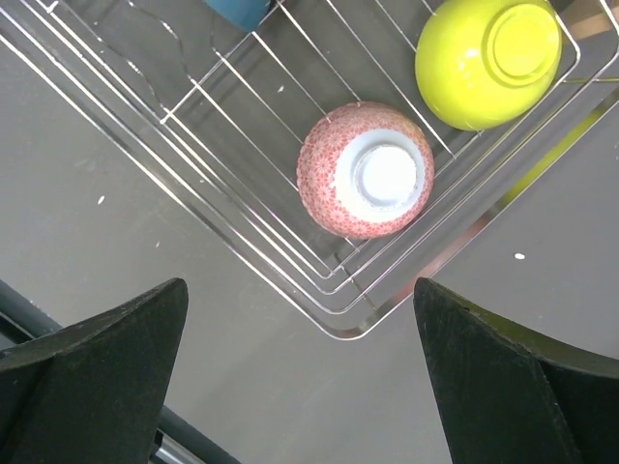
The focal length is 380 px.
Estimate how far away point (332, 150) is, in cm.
27.8
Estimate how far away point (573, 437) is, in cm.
6.3
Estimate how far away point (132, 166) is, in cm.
33.0
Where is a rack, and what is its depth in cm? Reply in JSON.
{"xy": [211, 106], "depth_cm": 32.5}
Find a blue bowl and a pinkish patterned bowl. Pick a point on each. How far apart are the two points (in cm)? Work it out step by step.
Blue bowl: at (244, 14), depth ≈ 24.4 cm
Pinkish patterned bowl: at (366, 161), depth ≈ 26.7 cm
Difference in the image plane ≈ 12.3 cm
Depth difference = 26.7 - 24.4 = 2.3 cm
Distance = √(difference in the image plane² + depth difference²) = √(12.3² + 2.3²) = 12.5 cm
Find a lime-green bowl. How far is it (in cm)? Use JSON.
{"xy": [488, 53], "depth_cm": 26.0}
